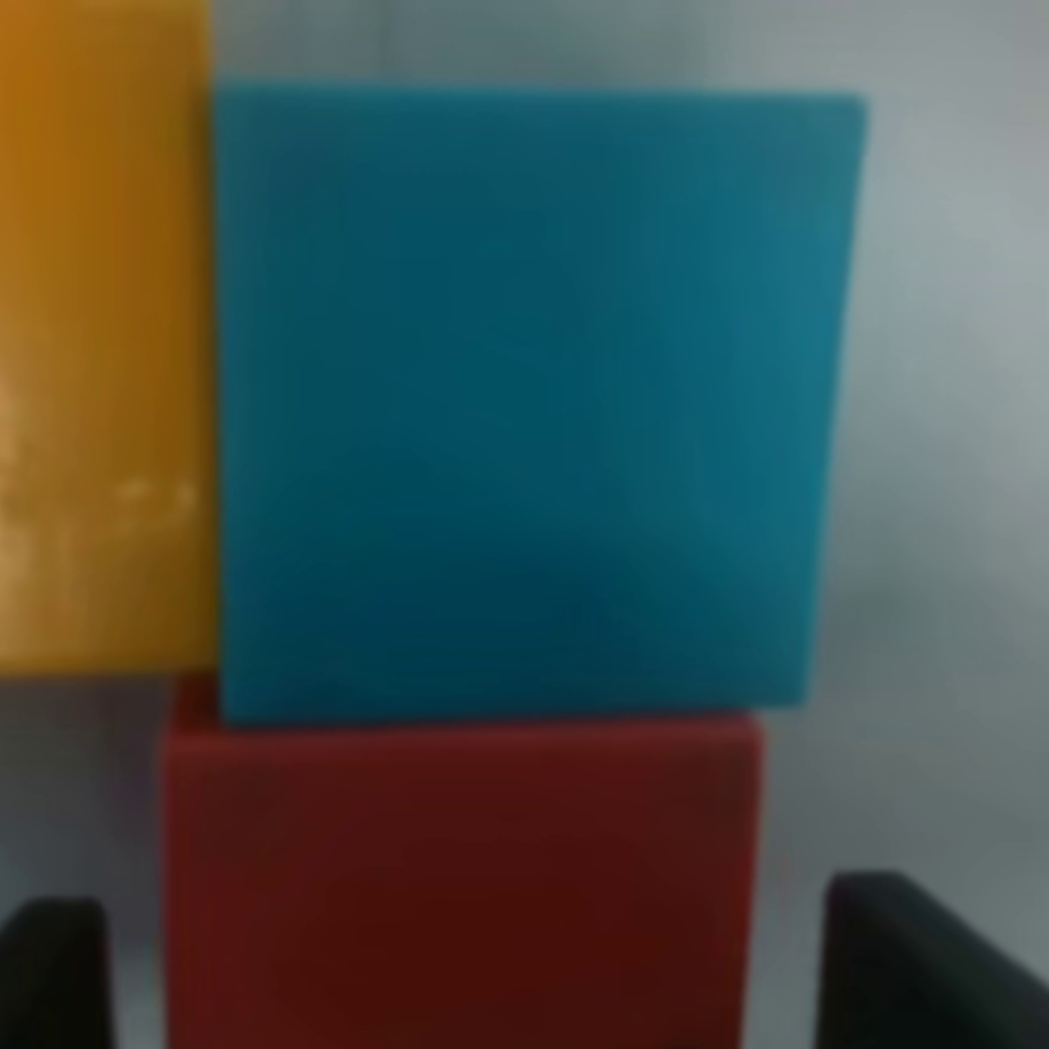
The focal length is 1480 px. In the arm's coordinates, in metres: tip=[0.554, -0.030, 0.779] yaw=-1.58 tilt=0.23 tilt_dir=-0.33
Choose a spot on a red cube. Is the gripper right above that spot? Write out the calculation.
Red cube: pixel (453, 935)
Where the gripper would land: (427, 955)
Error right in the image ~ 0.000 m
Error up in the image ~ 0.009 m
Image right, in the arm's axes = (cos(yaw), sin(yaw)) = (cos(-1.58), sin(-1.58)) = (-0.009, -1.000)
Image up, in the arm's axes = (-sin(yaw), cos(yaw)) = (1.000, -0.009)
Move = error right * image right + error up * image up = 0.000 * (-0.009, -1.000) + 0.009 * (1.000, -0.009) = (0.009, 0.000) m
Target = tip + move = (0.554, -0.030) + (0.009, 0.000) = (0.563, -0.030) m
Distance to move = sqrt(0.009**2 + 0.000**2) = 0.009 m
Lined up (within 0.02 m)? 0.009 < 0.02, so yes
